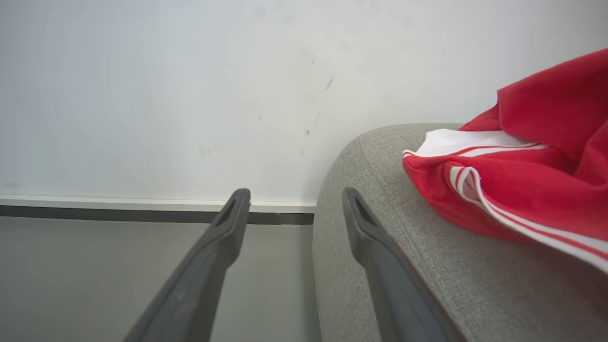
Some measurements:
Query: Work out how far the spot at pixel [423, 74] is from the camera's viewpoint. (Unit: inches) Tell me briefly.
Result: About 15.3 inches from the camera.
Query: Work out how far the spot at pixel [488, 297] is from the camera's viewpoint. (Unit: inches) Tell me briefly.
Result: About 4.6 inches from the camera.
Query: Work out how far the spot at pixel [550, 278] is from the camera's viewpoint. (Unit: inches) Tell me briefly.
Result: About 4.5 inches from the camera.
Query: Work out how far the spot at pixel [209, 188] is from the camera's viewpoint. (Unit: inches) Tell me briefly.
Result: About 20.1 inches from the camera.
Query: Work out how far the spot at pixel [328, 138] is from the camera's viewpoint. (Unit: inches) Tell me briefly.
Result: About 17.8 inches from the camera.
